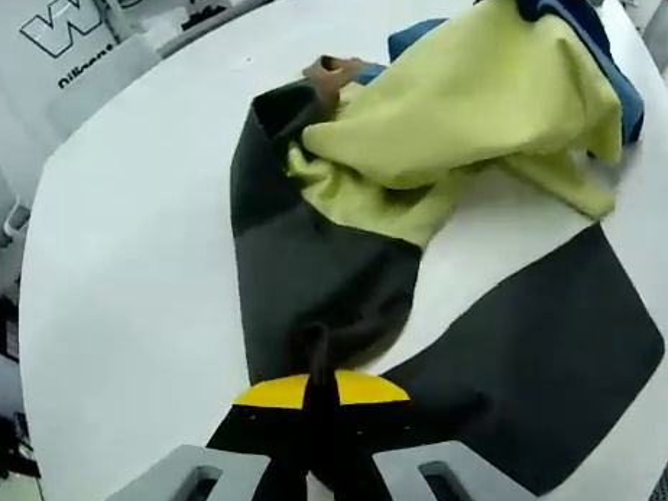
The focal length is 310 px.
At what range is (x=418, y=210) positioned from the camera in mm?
158

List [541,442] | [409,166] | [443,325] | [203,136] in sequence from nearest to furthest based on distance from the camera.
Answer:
[541,442] → [443,325] → [409,166] → [203,136]

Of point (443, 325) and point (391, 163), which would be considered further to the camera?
point (391, 163)

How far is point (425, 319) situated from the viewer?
13.2 centimetres

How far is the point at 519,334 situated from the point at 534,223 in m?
0.065

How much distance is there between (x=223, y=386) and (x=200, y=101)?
1.215ft

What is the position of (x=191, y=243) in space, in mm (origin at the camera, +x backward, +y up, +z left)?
(-197, 4, 98)

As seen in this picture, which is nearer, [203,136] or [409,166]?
[409,166]

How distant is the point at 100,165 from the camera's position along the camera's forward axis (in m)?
0.352

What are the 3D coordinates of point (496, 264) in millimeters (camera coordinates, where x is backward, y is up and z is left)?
(-136, -8, -80)

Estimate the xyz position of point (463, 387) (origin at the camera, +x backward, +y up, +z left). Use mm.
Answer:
(-104, -54, -51)

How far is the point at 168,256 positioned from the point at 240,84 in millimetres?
268

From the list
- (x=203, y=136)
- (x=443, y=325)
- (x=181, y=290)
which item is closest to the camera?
(x=443, y=325)

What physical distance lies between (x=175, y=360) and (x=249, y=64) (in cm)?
42.6

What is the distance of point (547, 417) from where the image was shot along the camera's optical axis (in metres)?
0.086

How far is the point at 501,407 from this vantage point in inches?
3.74

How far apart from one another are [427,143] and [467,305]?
83mm

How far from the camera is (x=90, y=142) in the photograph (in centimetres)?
46.3

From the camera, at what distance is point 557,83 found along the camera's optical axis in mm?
110

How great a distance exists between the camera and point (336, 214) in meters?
0.169

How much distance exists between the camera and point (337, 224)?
6.39 inches

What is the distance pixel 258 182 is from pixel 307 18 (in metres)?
0.554

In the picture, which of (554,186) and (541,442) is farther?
(554,186)
